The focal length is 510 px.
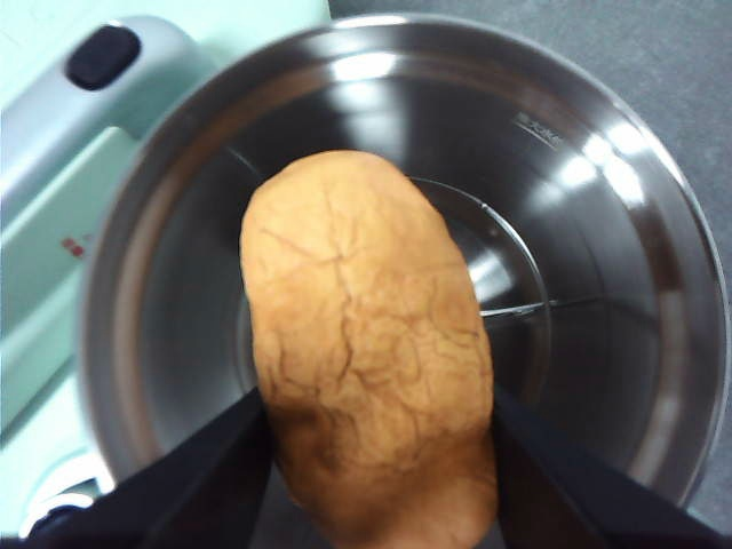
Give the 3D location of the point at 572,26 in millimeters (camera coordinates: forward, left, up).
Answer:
(300, -114, 143)

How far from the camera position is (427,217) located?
0.350ft

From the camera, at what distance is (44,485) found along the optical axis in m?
0.182

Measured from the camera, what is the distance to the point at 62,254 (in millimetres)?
175

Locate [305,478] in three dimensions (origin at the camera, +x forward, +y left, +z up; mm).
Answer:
(98, 13, -39)

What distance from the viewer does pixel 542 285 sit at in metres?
0.179

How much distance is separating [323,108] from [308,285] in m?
0.075

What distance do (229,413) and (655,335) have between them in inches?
4.39

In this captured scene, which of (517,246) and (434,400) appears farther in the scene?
(517,246)

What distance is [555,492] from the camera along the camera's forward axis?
7.7cm

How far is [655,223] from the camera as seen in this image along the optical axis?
0.447 feet

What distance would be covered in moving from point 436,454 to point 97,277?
0.089 metres

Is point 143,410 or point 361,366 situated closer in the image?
point 361,366

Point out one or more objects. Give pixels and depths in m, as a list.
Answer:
- wrinkled potato (366,344): 0.095 m

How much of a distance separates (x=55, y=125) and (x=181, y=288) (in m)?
0.057

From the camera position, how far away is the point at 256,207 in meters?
0.107

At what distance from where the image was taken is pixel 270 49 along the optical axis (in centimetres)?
13.7

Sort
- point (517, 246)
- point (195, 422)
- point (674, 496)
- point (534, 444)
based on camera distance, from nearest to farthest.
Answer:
point (534, 444)
point (674, 496)
point (195, 422)
point (517, 246)
